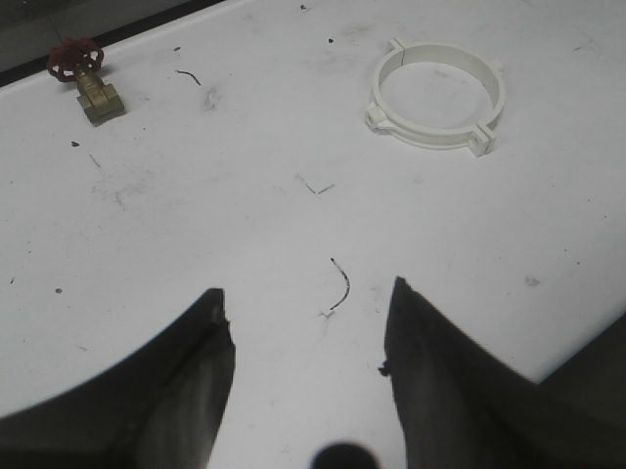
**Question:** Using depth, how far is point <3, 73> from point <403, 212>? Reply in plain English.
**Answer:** Going straight from point <3, 73> to point <403, 212> covers 417 millimeters.

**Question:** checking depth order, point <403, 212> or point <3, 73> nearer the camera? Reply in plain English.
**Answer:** Of point <403, 212> and point <3, 73>, the one in front from the camera's view is point <403, 212>.

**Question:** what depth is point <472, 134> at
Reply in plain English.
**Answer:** The range from the camera to point <472, 134> is 415 millimeters.

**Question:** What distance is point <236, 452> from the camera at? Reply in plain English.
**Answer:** The distance from the camera to point <236, 452> comes out to 300 millimeters.

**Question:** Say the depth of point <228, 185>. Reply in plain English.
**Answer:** From the lens, point <228, 185> is about 410 millimeters away.

